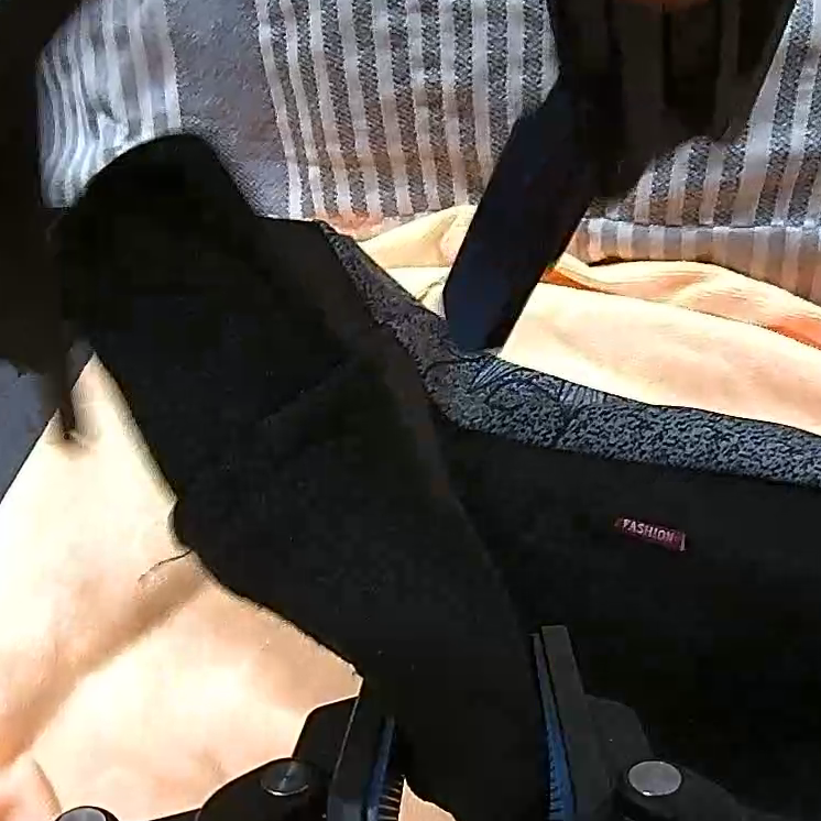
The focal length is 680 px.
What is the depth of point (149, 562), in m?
0.201
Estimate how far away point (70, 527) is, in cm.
20.5
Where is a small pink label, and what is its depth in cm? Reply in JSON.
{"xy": [653, 534], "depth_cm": 20.0}
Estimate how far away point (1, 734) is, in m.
0.166
